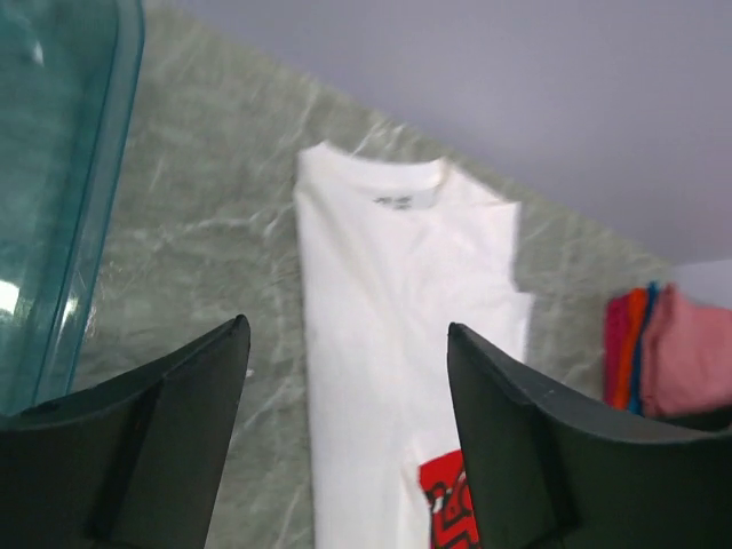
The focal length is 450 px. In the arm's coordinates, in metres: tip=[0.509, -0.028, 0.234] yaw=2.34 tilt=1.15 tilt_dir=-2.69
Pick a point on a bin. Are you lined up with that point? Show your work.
Bin: pixel (57, 172)
Spot straight below the gripper: (185, 340)
Offset right in the picture: about -0.092 m
Offset up in the picture: about 0.108 m
Picture right, in the arm's axes = (cos(yaw), sin(yaw)) = (cos(2.34), sin(2.34)) = (-0.696, 0.718)
Picture up, in the arm's axes = (-sin(yaw), cos(yaw)) = (-0.718, -0.696)
Move = offset right * picture right + offset up * picture up = -0.092 * (-0.696, 0.718) + 0.108 * (-0.718, -0.696) = (-0.014, -0.141) m
Target = tip + move = (0.509, -0.028) + (-0.014, -0.141) = (0.495, -0.169) m
Length of the move = sqrt((-0.014)^2 + (-0.141)^2) = 0.142 m
Lined up (within 0.02 m)? 0.142 >= 0.02, so no
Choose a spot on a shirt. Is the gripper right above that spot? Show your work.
Shirt: pixel (389, 276)
Spot straight below the gripper: (185, 340)
Offset right in the picture: about 0.182 m
Offset up in the picture: about 0.067 m
Picture right, in the arm's axes = (cos(yaw), sin(yaw)) = (cos(2.34), sin(2.34)) = (-0.696, 0.718)
Picture up, in the arm's axes = (-sin(yaw), cos(yaw)) = (-0.718, -0.696)
Move = offset right * picture right + offset up * picture up = 0.182 * (-0.696, 0.718) + 0.067 * (-0.718, -0.696) = (-0.175, 0.084) m
Target = tip + move = (0.509, -0.028) + (-0.175, 0.084) = (0.334, 0.056) m
Length of the move = sqrt((-0.175)^2 + 0.084^2) = 0.194 m
Lined up (within 0.02 m)? 0.194 >= 0.02, so no
